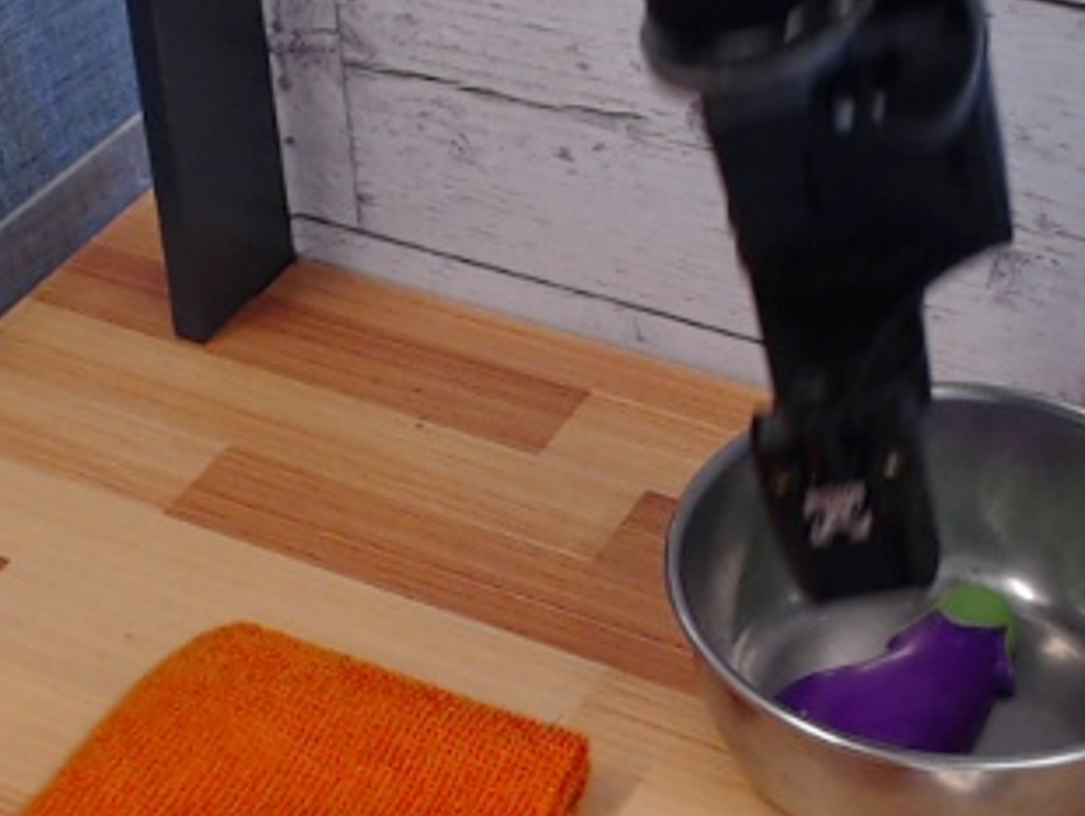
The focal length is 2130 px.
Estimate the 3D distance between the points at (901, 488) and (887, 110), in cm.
6.5
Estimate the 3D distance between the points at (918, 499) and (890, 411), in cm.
1.9
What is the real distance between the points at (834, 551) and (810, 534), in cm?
0.8
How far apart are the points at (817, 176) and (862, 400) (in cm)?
3.9
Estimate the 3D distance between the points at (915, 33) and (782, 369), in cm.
5.8
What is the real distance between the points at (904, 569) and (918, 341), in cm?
6.2
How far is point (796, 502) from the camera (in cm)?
38.0
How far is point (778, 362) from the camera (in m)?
0.361
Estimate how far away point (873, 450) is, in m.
0.370
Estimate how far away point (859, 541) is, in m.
0.398
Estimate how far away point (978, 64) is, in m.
0.346
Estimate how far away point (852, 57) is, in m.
0.345
